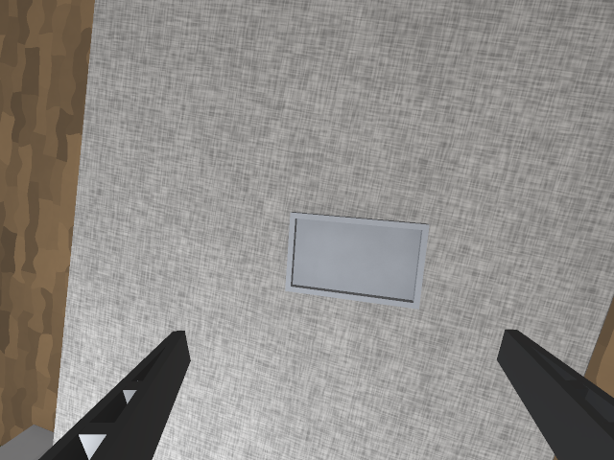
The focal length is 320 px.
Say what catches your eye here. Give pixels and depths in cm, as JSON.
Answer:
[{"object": "tray", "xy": [357, 259], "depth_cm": 28.8}]

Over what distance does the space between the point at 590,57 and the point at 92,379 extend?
0.55 metres

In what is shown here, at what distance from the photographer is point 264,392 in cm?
32.5

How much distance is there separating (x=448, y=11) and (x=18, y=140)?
1.64 metres

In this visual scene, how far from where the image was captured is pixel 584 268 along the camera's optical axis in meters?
0.26

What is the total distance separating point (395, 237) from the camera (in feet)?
0.92

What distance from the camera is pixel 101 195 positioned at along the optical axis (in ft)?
1.10

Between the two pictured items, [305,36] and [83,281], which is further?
[83,281]

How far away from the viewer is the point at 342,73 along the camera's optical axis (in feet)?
0.90

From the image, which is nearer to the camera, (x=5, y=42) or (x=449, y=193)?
(x=449, y=193)

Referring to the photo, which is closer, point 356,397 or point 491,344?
point 491,344

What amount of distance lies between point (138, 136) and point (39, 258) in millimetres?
1392

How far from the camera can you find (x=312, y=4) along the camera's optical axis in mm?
274

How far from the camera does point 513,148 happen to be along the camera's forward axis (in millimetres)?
256

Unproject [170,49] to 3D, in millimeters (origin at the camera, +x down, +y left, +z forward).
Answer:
(-169, 128, 304)

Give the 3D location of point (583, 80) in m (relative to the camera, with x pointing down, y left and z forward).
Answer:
(-0.112, -0.206, 0.242)

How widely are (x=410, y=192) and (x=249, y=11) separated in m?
0.21

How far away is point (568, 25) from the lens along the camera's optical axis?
9.44 inches
